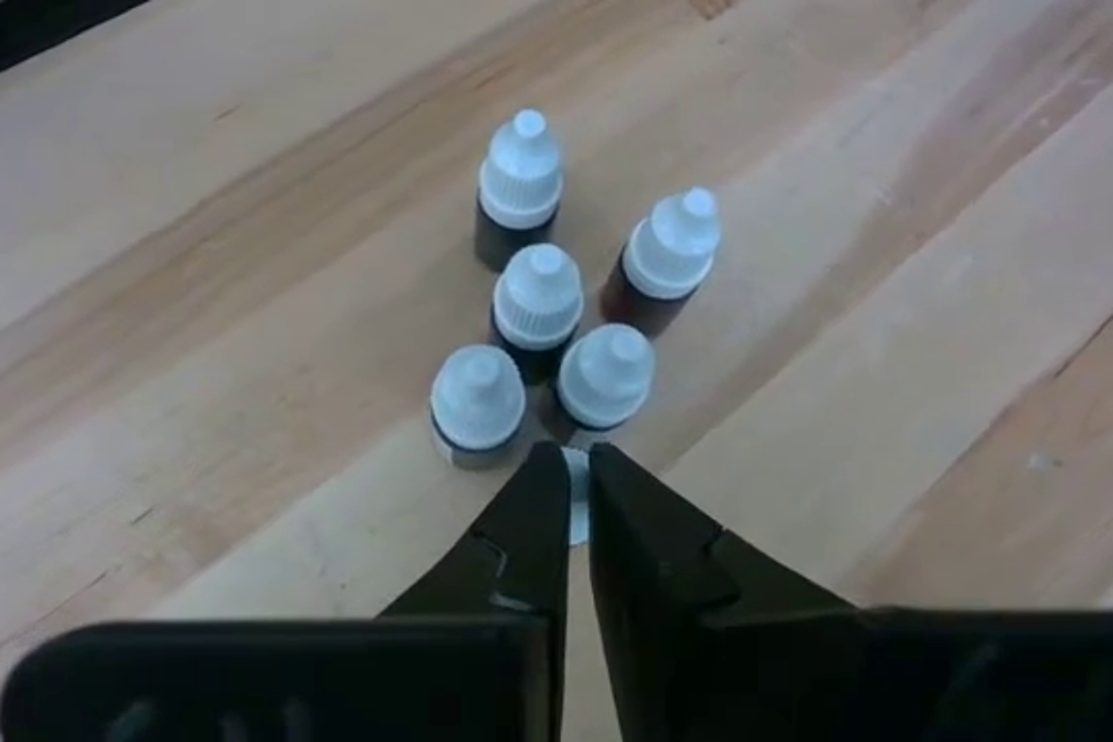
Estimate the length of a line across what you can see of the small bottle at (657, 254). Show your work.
Physical size ~ 1.7 cm
Edges: (629, 239), (701, 279)
Size in pixels = sqrt((701 - 629)**2 + (279 - 239)**2) = 82 px
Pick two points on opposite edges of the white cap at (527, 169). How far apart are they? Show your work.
Physical size ~ 1.6 cm
Edges: (481, 169), (561, 169)
Size in pixels = 561 - 481 = 80 px
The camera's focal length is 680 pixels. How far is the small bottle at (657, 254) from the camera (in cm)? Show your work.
Distance = focal length * physical size / size in pixels = 680 * 1.7 / 82 = 14.1 cm
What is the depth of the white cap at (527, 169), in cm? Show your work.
Distance = focal length * physical size / size in pixels = 680 * 1.6 / 80 = 13.6 cm
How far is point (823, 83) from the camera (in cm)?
19.5
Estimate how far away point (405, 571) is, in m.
0.144
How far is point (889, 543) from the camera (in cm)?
15.5
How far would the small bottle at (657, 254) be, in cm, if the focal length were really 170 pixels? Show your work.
Distance = focal length * physical size / size in pixels = 170 * 1.7 / 82 = 3.5 cm
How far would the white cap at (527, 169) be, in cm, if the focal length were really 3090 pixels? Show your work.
Distance = focal length * physical size / size in pixels = 3090 * 1.6 / 80 = 61.8 cm
